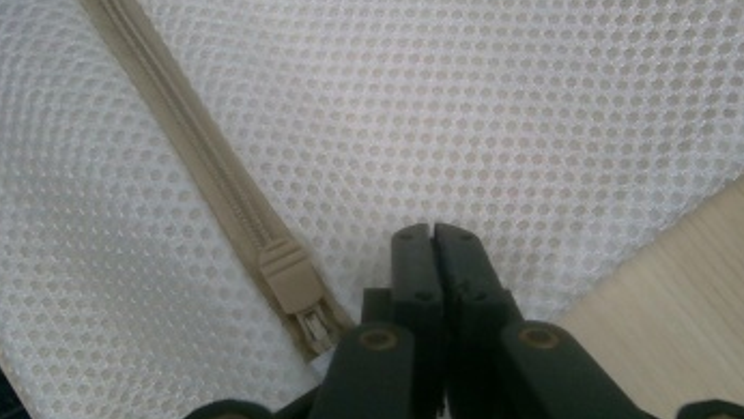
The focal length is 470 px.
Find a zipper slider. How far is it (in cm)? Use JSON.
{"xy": [287, 267], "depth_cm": 9.7}
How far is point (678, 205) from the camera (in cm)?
9.5
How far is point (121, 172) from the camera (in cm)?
10.7
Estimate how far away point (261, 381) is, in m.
0.096
